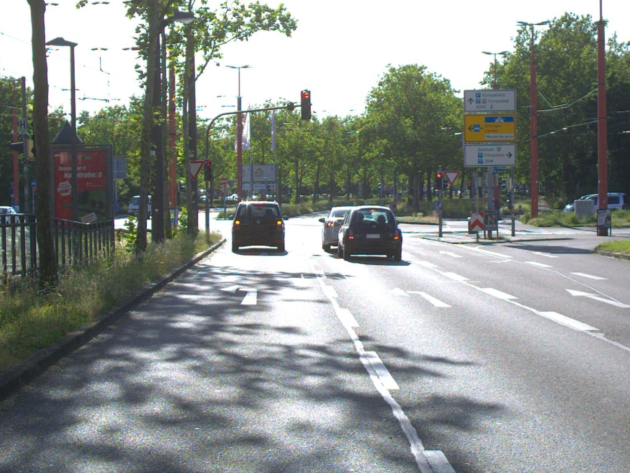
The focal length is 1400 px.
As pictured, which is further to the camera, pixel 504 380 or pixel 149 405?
pixel 504 380

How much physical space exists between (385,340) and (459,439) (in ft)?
21.9

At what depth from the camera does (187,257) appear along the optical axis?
99.9 feet

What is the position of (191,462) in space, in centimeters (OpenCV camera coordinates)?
(-74, 134, 838)

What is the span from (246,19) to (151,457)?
40554mm

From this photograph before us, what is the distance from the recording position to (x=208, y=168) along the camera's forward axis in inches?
2021

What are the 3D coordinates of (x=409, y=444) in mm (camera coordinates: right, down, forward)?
(619, 1355, 9185)

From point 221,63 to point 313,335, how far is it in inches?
1308

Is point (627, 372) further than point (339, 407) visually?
Yes

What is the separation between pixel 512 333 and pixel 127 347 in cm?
522

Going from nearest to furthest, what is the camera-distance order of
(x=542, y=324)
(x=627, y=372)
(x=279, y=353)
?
1. (x=627, y=372)
2. (x=279, y=353)
3. (x=542, y=324)

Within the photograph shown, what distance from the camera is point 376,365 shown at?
1372cm

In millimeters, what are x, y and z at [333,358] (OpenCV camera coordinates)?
(191, 1244, 14345)

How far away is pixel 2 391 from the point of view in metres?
10.4

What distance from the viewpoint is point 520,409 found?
10.9m

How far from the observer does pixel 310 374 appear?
12890 mm

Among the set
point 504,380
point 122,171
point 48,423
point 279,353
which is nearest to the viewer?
point 48,423

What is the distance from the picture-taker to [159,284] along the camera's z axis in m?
23.4

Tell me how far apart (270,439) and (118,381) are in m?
3.10

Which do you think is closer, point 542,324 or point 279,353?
point 279,353

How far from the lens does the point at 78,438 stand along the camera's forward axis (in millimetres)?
9028

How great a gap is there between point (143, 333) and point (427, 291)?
9762 mm

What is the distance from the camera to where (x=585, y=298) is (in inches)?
932
